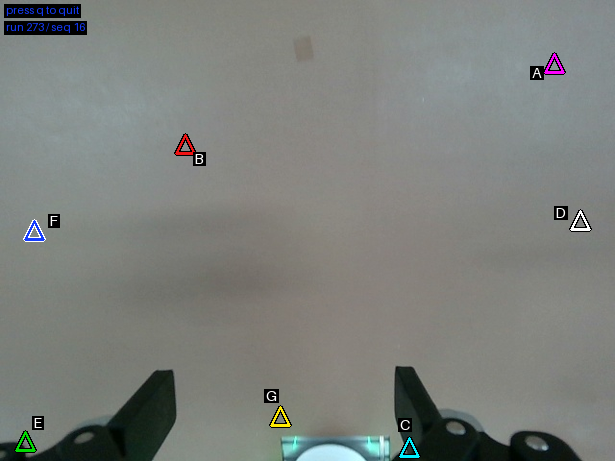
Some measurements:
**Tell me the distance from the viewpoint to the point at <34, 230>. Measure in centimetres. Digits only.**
59.3

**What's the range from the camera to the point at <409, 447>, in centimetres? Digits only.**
8.9

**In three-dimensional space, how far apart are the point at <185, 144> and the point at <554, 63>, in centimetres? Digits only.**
51.5

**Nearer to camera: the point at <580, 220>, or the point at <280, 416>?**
point at <580, 220>

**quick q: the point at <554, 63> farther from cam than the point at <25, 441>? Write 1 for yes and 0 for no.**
0

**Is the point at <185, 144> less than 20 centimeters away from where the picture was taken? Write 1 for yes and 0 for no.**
0

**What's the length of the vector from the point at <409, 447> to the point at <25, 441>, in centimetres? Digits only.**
91.3

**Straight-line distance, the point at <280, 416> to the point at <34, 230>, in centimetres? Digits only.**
51.7

